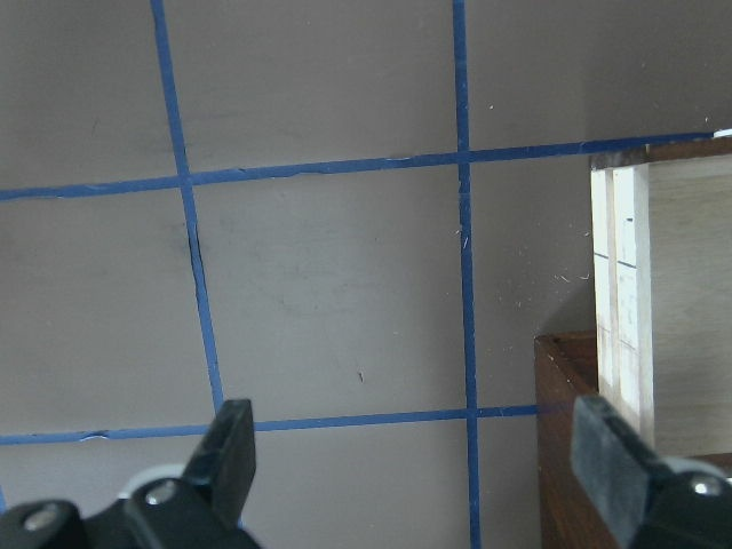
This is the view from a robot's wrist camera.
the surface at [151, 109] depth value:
44.2 cm
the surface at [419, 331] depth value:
48.5 cm
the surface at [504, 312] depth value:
47.9 cm
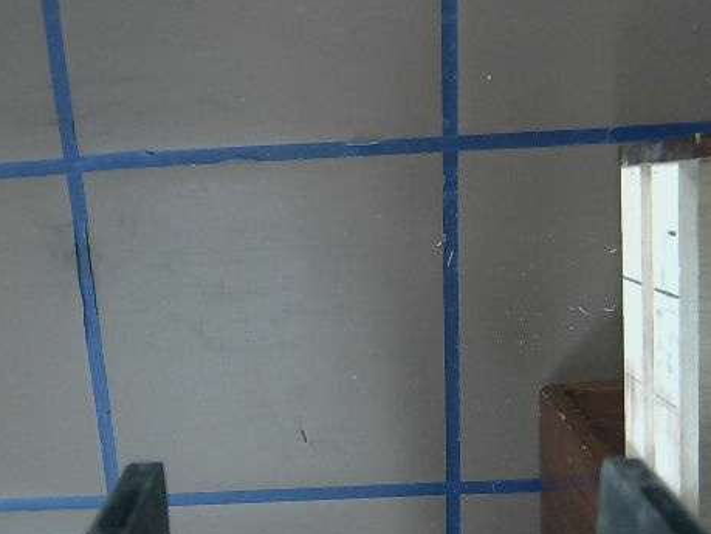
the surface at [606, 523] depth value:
14.0 cm
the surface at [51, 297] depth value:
47.0 cm
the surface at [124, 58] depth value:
44.1 cm
